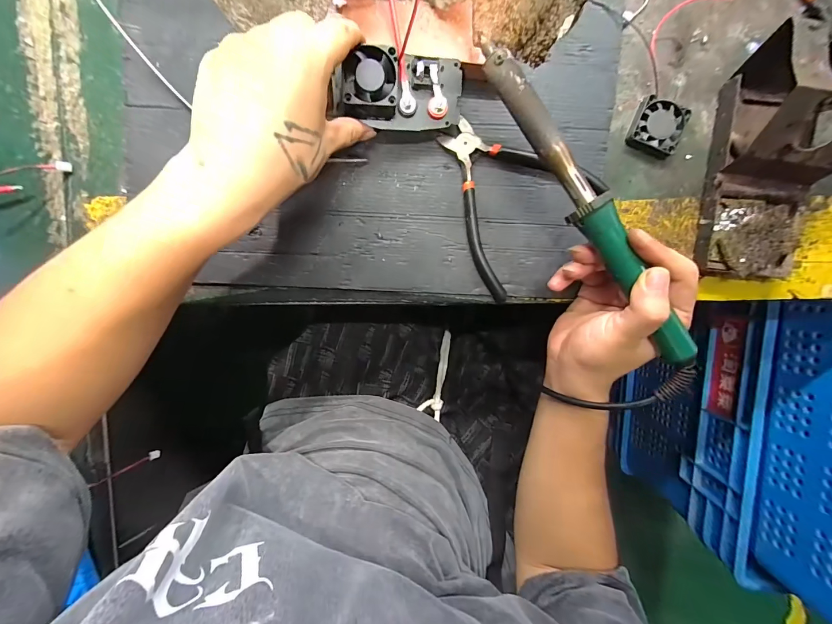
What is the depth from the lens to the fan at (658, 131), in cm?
30.0
